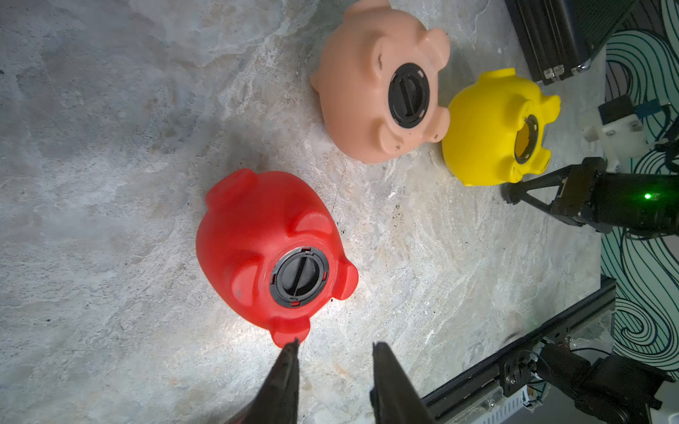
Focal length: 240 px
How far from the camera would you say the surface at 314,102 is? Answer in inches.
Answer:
About 10.0 in from the camera.
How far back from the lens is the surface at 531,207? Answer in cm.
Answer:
41.8 cm.
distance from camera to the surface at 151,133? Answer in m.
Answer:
Approximately 0.202 m.
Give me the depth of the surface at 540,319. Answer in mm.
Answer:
That's 460 mm.
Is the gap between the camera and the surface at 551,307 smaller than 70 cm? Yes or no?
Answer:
Yes
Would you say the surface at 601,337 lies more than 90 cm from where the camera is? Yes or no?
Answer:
No
